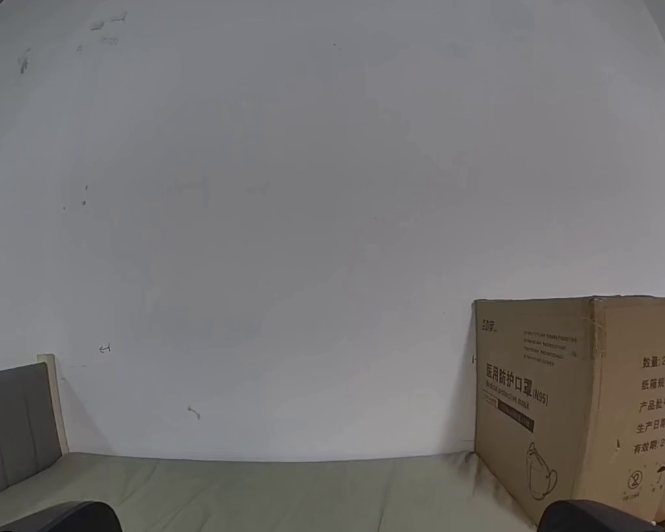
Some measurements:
Query: Would you say the spot at x=579, y=471 or the spot at x=501, y=284 is farther from the camera?
Result: The spot at x=501, y=284 is the more distant one.
Query: Estimate the distance from the camera to the spot at x=412, y=235.
Result: That's 115.2 cm.
Query: So which is further, the spot at x=102, y=208 or the spot at x=575, y=399?
Result: It's the spot at x=102, y=208.
Query: I'd like the distance from the camera to the spot at x=376, y=456.
Result: Close to 106.3 cm.
Query: What's the distance to the spot at x=244, y=285 from the camera position?
Result: Roughly 113.8 cm from the viewpoint.
